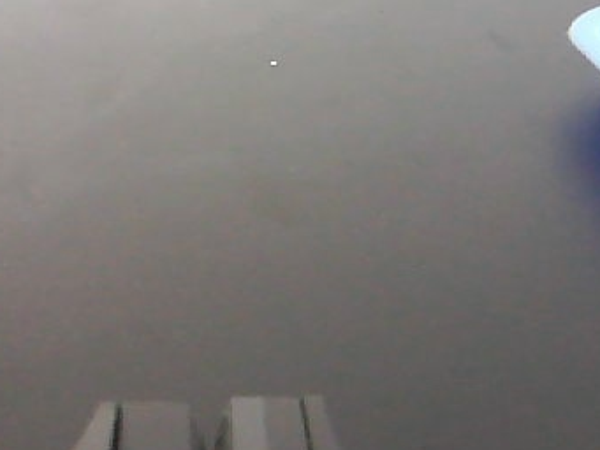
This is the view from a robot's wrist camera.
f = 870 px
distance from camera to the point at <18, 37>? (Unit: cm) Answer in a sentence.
The depth is 57.3 cm.

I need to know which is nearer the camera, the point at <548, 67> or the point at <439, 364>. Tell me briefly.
The point at <439, 364>.

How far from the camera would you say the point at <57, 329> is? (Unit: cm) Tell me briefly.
32.7 cm or so.

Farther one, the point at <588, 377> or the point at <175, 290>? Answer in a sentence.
The point at <175, 290> is further.

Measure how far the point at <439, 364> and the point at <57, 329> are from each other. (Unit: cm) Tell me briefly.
Around 14.3 cm, point to point.

